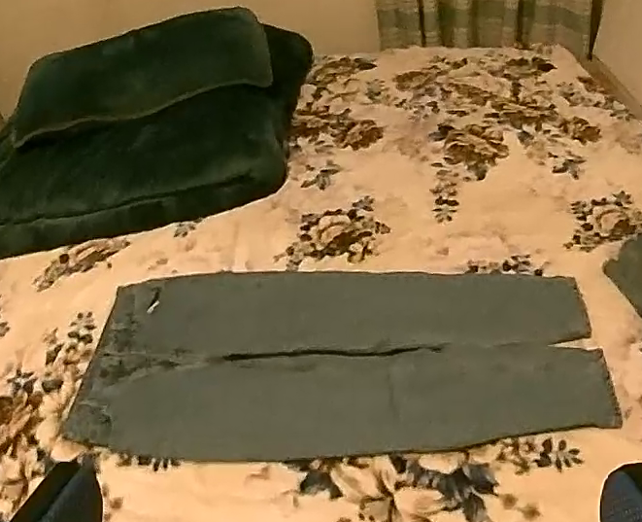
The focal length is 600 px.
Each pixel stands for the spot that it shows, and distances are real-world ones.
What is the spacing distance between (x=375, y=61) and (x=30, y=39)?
1374 mm

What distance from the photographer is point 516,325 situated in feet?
3.052

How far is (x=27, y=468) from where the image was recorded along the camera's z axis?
2.739 ft

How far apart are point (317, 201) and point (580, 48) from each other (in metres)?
1.221

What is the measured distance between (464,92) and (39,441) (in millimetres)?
1319

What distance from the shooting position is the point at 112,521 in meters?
0.750

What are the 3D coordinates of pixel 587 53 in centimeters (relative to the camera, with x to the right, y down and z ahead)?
(90.6, -72.6, 182.0)

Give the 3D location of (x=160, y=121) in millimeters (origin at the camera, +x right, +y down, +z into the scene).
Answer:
(-378, -328, 1342)

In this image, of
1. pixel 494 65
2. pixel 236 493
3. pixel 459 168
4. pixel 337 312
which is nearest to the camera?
pixel 236 493

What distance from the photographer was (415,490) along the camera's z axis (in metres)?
0.742

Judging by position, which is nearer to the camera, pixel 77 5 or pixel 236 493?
pixel 236 493

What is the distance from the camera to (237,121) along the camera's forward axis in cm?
132.8

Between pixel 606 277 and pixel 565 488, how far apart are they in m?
0.440

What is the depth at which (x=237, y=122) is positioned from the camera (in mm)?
1327

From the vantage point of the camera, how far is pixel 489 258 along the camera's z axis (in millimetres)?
1060

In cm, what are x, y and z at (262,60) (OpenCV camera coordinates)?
(-14.8, -49.7, 141.8)

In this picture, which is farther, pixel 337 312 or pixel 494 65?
pixel 494 65

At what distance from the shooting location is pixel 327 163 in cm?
136.0

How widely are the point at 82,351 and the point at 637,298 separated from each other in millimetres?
993

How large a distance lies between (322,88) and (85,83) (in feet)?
2.161

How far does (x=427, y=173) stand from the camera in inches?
50.43

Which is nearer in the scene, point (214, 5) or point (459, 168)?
point (459, 168)

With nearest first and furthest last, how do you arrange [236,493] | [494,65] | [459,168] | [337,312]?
[236,493] < [337,312] < [459,168] < [494,65]
